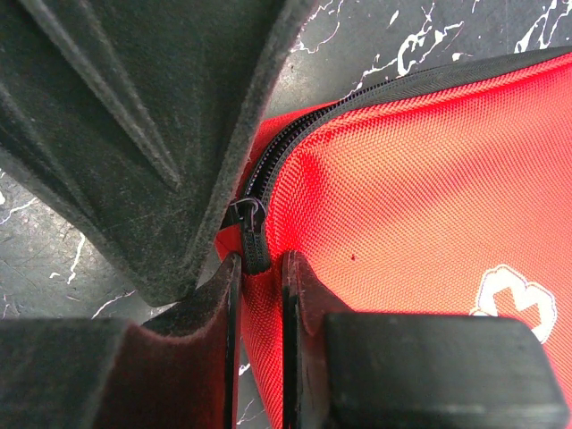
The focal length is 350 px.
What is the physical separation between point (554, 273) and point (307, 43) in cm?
19.0

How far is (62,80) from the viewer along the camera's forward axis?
0.199ft

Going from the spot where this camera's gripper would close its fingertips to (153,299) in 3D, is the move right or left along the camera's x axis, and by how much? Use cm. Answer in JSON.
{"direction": "left", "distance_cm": 2.6}

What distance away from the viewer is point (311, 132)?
12.5 centimetres

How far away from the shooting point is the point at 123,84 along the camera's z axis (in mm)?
61

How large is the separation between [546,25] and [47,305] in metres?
0.40

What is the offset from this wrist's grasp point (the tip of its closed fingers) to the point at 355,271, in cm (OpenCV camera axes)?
(3.9, 0.7, 0.9)

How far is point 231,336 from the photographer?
81mm

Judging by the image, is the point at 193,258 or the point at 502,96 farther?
the point at 502,96

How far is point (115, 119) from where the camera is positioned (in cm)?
6.5

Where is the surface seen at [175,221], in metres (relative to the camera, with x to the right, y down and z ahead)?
(-0.025, 0.001, 0.078)

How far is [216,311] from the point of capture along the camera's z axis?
8.2 centimetres

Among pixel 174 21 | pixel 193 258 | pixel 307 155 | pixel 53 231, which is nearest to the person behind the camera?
pixel 174 21

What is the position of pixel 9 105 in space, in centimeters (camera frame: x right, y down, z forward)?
(-4.9, -2.0, 6.1)

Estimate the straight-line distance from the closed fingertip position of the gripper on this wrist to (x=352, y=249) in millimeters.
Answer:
37

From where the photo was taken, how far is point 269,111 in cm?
21.0

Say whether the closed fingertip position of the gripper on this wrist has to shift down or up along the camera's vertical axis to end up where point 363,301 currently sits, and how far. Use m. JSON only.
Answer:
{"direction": "down", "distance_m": 0.022}

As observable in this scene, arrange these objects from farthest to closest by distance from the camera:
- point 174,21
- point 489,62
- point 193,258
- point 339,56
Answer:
point 339,56, point 489,62, point 193,258, point 174,21

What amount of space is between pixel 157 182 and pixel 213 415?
4.9 centimetres

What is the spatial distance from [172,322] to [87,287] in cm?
14.7

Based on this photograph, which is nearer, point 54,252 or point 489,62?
point 489,62

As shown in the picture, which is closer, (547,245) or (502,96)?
(502,96)

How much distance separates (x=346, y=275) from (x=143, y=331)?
0.413ft

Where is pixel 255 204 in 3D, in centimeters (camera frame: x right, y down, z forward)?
(-1.1, -0.5, 12.2)

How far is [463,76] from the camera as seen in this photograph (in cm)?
14.4

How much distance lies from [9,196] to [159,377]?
17.6 cm

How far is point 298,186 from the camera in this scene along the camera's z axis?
133 millimetres
